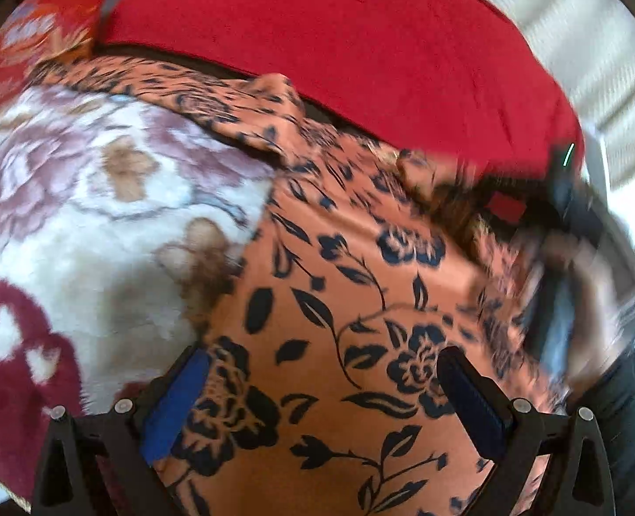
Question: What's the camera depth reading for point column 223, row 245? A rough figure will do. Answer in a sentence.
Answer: From the look of it, point column 223, row 245 is 17 cm from the camera.

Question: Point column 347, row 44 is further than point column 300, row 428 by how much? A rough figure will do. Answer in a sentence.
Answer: Taking point column 300, row 428 as the reference, point column 347, row 44 is farther away by 23 cm.

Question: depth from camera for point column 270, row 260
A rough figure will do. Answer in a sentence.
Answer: The z-distance from the camera to point column 270, row 260 is 18 cm.

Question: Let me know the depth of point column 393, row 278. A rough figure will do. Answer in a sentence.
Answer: The image puts point column 393, row 278 at a depth of 21 cm.

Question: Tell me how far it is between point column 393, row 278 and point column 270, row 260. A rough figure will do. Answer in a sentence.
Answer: As the crow flies, point column 393, row 278 to point column 270, row 260 is 10 cm.

